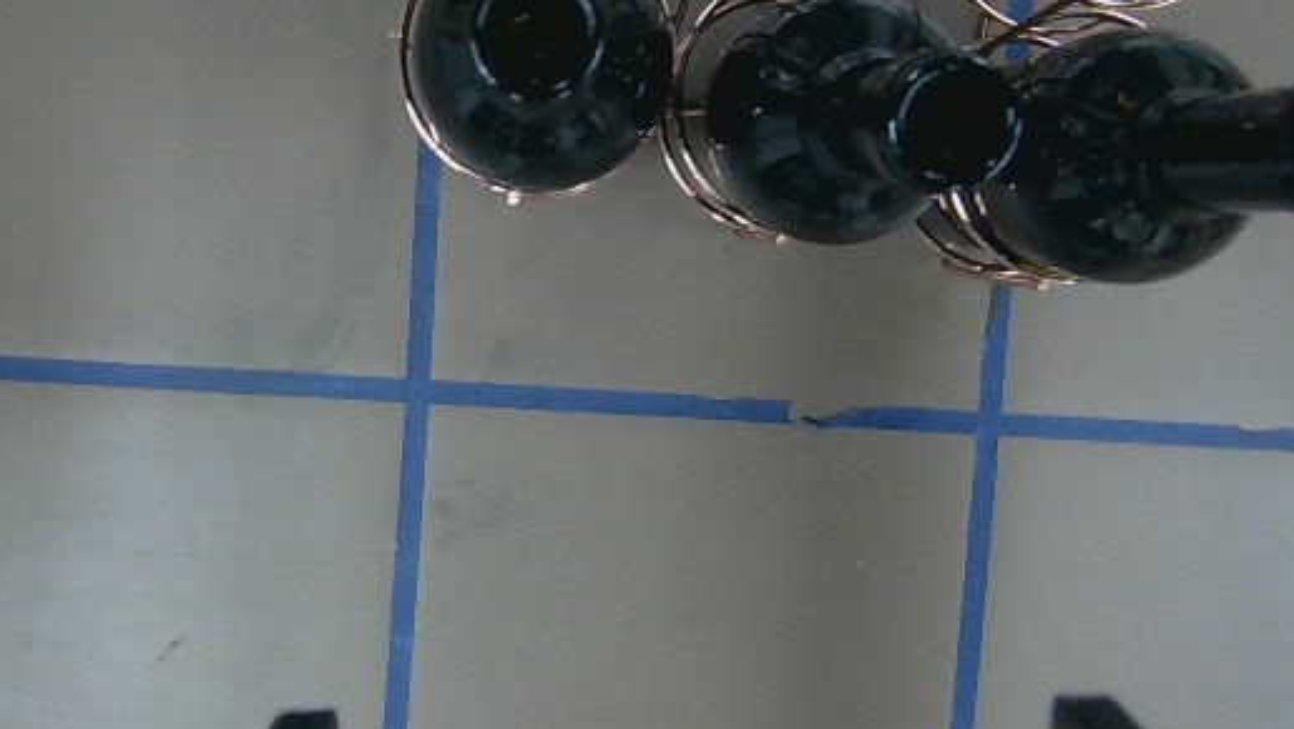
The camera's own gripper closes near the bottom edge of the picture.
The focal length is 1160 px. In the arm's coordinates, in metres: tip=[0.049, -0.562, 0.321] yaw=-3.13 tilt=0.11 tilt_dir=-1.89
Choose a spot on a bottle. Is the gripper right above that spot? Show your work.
Bottle: at (1144, 162)
Spot straight below the gripper: (606, 449)
Gap right in the picture ≈ 0.132 m
Gap up in the picture ≈ 0.092 m
Picture right, in the arm's axes = (cos(yaw), sin(yaw)) = (cos(-3.13), sin(-3.13)) = (-1.000, -0.012)
Picture up, in the arm's axes = (-sin(yaw), cos(yaw)) = (0.012, -1.000)
Move = gap right × picture right + gap up × picture up = 0.132 × (-1.000, -0.012) + 0.092 × (0.012, -1.000) = (-0.131, -0.094) m
New position = tip + move = (0.049, -0.562) + (-0.131, -0.094) = (-0.082, -0.656) m
Length of the move = √((-0.131)² + (-0.094)²) = 0.161 m
Lined up (within 0.02 m)? 0.161 ≥ 0.02, so no
